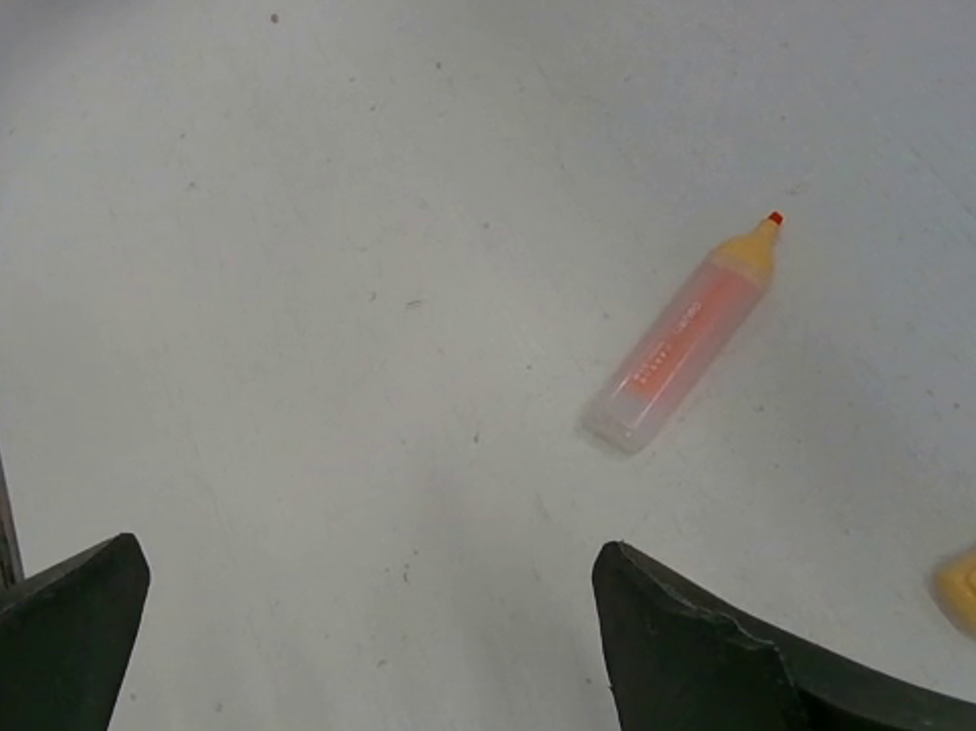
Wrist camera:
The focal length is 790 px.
Length of the orange marker at (726, 287)? (in cm)
~10.5 cm

What distance is the orange marker at (726, 287) from the camera at? (in cm)
~27.6 cm

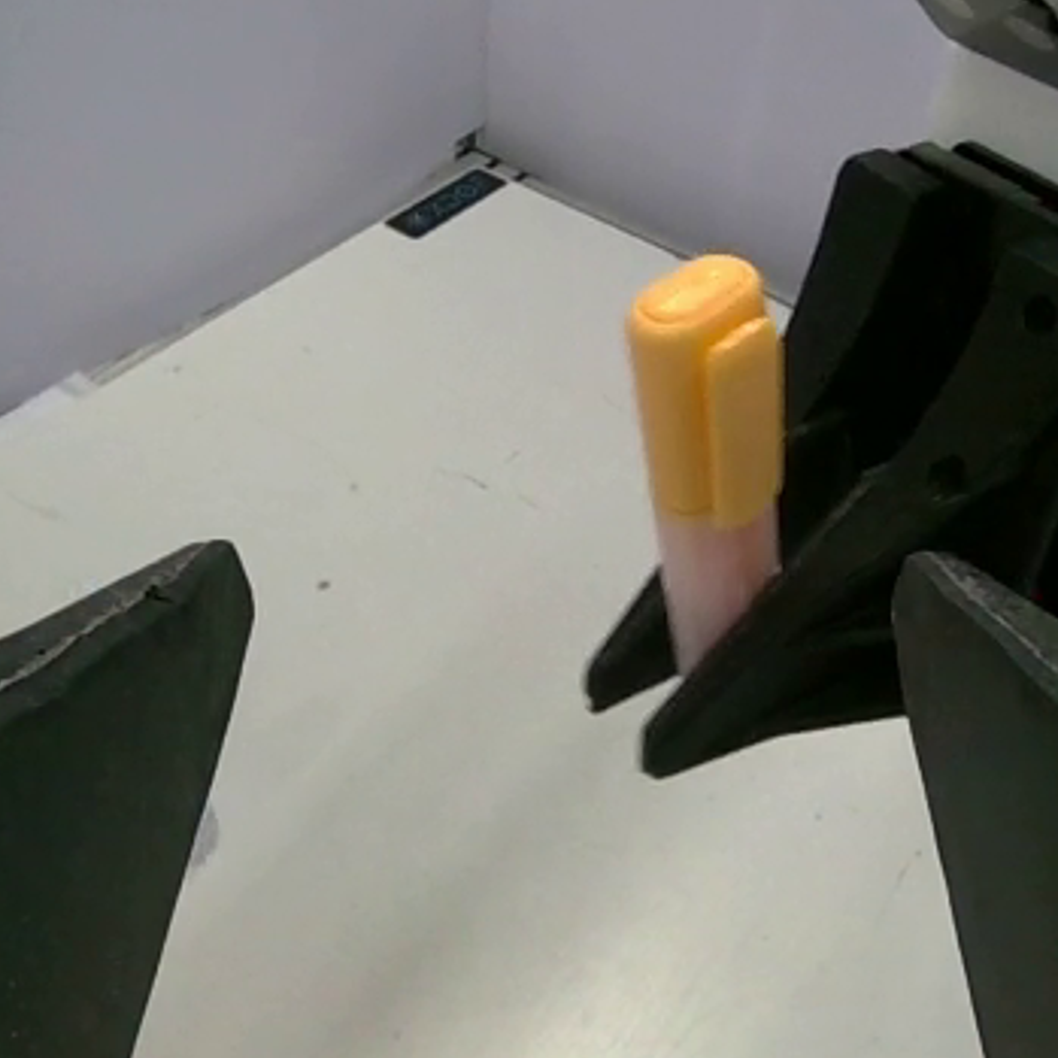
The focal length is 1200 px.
What distance is the marker from the camera at? (in cm)
~17.7 cm

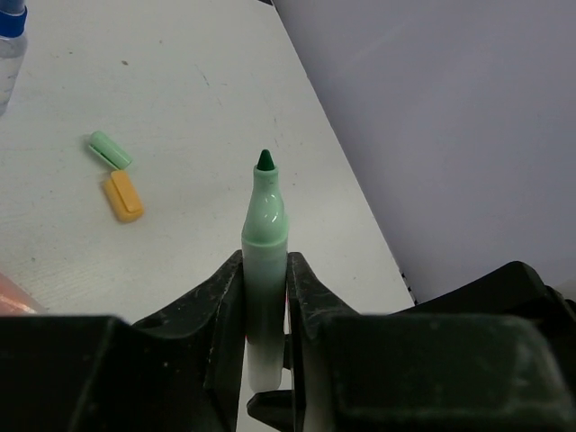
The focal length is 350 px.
What distance is the yellow marker at (119, 188) from the camera at? (in cm)
~31.5 cm

